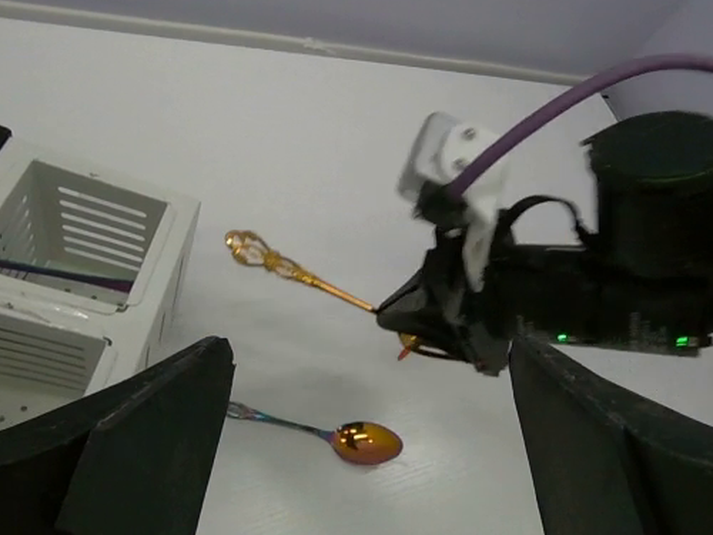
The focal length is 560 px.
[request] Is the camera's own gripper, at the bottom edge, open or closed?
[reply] It's open.
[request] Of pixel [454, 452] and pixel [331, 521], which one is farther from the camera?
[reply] Pixel [454, 452]
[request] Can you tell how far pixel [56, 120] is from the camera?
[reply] Around 49.0 cm
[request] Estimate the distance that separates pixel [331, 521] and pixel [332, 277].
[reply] Around 20.6 cm
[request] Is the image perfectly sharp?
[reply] No, the image is somewhat soft, and the robot arm on the right looks blurred.
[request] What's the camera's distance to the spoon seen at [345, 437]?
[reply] Around 41.8 cm
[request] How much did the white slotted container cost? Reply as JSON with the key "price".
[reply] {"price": "can't tell from the photo"}
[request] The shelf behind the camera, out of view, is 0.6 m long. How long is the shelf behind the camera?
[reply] 0.6 m
